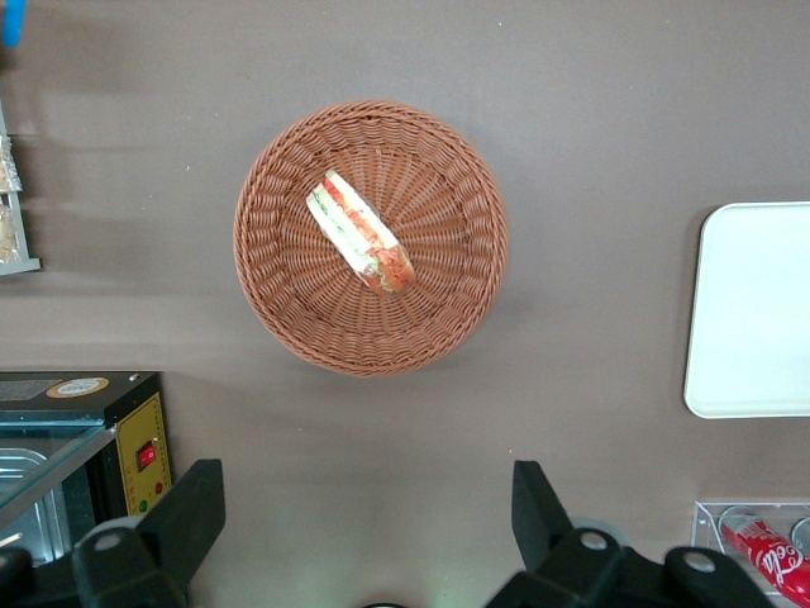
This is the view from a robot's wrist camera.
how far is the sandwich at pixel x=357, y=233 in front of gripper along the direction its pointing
32.7 centimetres.
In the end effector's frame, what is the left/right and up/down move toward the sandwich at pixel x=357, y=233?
Left 3.5 centimetres, then up 7.3 centimetres.
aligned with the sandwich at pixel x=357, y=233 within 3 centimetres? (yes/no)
No.
